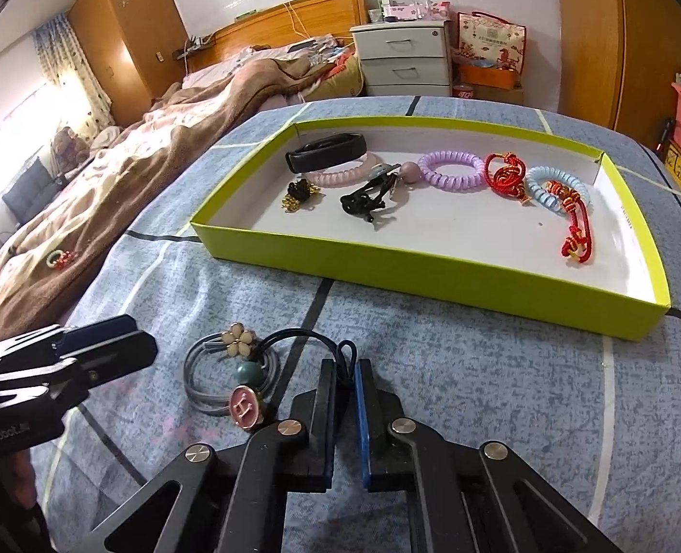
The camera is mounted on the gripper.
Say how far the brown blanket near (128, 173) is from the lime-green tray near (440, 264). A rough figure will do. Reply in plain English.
The brown blanket near (128, 173) and the lime-green tray near (440, 264) sit about 75 centimetres from each other.
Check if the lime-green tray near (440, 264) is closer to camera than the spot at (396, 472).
No
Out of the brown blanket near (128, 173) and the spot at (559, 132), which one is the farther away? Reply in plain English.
Of the brown blanket near (128, 173) and the spot at (559, 132), the more remote from the camera is the brown blanket near (128, 173).
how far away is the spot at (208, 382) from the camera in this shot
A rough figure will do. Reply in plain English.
From where the picture was taken, the spot at (208, 382) is about 14 centimetres away.
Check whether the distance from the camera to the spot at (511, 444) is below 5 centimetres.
No
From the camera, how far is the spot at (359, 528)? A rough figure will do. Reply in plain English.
The z-distance from the camera to the spot at (359, 528) is 8 centimetres.
